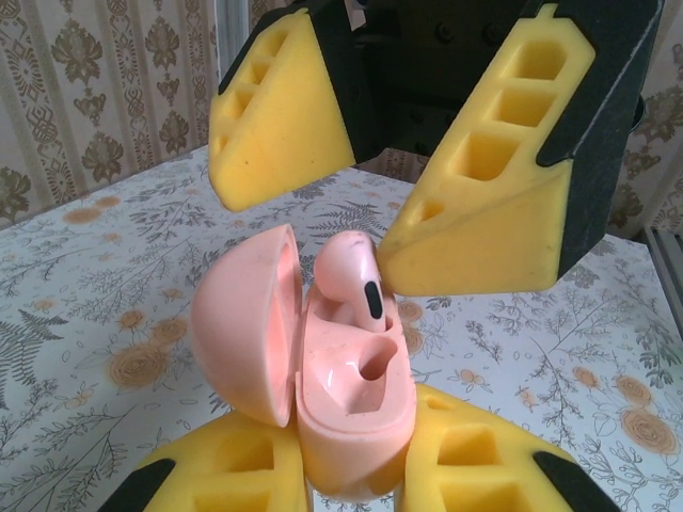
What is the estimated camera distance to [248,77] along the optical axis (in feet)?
0.437

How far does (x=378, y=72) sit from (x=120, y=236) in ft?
1.364

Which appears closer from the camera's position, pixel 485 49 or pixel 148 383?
pixel 485 49

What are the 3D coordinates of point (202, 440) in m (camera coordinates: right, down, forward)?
(-0.023, 0.030, 0.067)

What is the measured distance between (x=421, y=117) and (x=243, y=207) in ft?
0.245

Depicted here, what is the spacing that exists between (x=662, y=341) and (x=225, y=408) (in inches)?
16.34

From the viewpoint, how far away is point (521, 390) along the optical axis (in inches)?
13.40

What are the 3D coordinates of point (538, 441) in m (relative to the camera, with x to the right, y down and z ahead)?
(0.030, 0.029, 0.065)

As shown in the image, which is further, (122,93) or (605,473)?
(122,93)

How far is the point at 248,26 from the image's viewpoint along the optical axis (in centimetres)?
72.5

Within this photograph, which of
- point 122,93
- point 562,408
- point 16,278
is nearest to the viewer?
point 562,408

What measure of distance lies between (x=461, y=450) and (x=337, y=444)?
22mm

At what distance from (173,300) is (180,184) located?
0.855ft

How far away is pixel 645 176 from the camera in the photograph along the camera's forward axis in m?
0.587

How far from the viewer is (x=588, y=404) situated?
0.334 m

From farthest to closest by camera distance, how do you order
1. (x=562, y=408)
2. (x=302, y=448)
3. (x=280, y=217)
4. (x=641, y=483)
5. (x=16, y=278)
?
(x=280, y=217), (x=16, y=278), (x=562, y=408), (x=641, y=483), (x=302, y=448)

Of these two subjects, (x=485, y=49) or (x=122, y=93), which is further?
(x=122, y=93)

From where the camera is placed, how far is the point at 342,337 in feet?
0.264

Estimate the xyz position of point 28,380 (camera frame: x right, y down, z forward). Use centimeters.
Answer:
(-23.4, 9.1, 30.4)

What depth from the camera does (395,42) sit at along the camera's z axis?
145mm

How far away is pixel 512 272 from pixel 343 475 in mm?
52

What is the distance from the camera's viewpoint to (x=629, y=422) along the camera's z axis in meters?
0.323

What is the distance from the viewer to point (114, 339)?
1.127ft
